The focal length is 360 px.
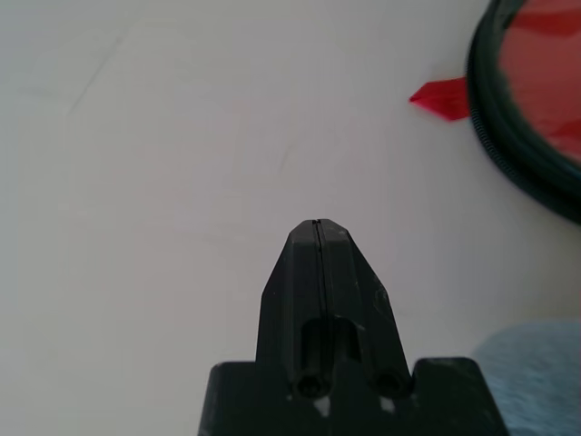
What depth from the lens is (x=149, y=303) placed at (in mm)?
218

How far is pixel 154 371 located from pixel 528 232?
0.669ft

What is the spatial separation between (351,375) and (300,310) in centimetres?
2.1

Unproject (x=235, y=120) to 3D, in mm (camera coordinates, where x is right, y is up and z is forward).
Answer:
(-39, 71, 254)

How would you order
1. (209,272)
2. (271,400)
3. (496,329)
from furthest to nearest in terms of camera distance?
(209,272) → (496,329) → (271,400)

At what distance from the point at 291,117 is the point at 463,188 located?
0.116 m

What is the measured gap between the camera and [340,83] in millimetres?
235

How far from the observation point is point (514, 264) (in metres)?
0.161

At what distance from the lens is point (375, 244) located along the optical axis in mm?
186

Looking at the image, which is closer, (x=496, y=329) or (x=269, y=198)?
(x=496, y=329)

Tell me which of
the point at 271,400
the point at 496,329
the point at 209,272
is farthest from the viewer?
the point at 209,272

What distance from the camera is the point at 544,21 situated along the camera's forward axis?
190 millimetres

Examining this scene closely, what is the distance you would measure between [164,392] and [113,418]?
0.033m

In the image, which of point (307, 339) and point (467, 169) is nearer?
point (307, 339)

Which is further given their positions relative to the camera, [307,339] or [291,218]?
[291,218]

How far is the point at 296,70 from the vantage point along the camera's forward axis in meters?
0.253

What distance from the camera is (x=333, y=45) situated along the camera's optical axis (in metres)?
0.250

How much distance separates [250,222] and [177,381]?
0.097m

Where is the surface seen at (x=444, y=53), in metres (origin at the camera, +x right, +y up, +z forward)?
(0.093, 0.102, 0.217)

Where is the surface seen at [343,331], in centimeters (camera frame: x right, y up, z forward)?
(1.1, -2.3, 7.6)

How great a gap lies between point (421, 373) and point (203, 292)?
0.166 m

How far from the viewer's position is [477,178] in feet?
0.595

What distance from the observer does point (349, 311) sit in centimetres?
7.8
